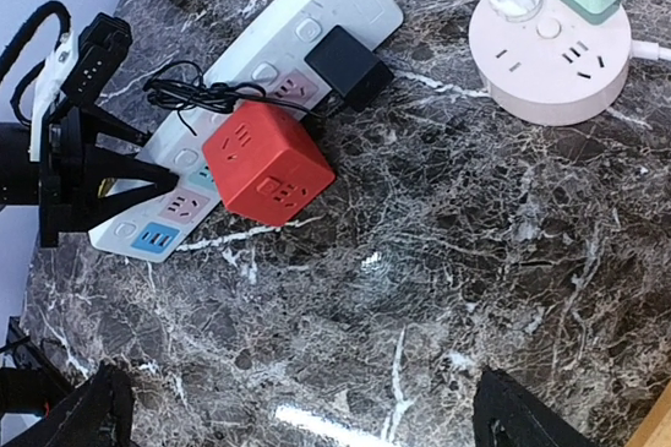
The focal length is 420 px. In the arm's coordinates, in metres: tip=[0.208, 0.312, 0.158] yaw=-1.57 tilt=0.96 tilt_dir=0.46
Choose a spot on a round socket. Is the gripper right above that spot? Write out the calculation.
Round socket: pixel (550, 50)
Going straight down, the gripper lands at: (457, 362)
Offset right in the image ≈ 0.085 m
Offset up in the image ≈ 0.158 m
Image right, in the arm's axes = (cos(yaw), sin(yaw)) = (cos(-1.57), sin(-1.57)) = (0.001, -1.000)
Image up, in the arm's axes = (-sin(yaw), cos(yaw)) = (1.000, 0.001)
Move = offset right · image right + offset up · image up = 0.085 · (0.001, -1.000) + 0.158 · (1.000, 0.001) = (0.158, -0.085) m
Target = tip + move = (0.208, 0.312) + (0.158, -0.085) = (0.366, 0.227) m
Length of the move = √(0.158² + (-0.085)²) = 0.179 m
Lined up (within 0.02 m)? 0.179 ≥ 0.02, so no
